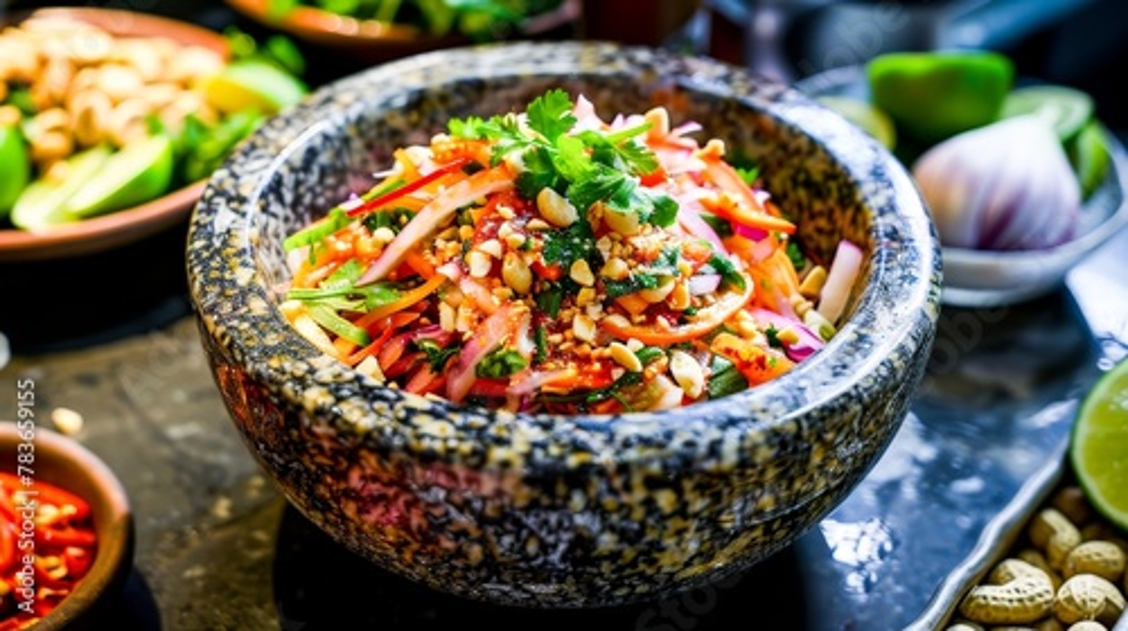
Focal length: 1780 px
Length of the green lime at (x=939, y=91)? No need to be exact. roughly 5cm
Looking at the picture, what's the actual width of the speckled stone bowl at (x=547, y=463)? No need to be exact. roughly 18cm
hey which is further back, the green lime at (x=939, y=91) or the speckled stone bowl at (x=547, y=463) the green lime
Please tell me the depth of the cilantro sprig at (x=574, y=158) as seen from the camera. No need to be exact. roughly 49cm
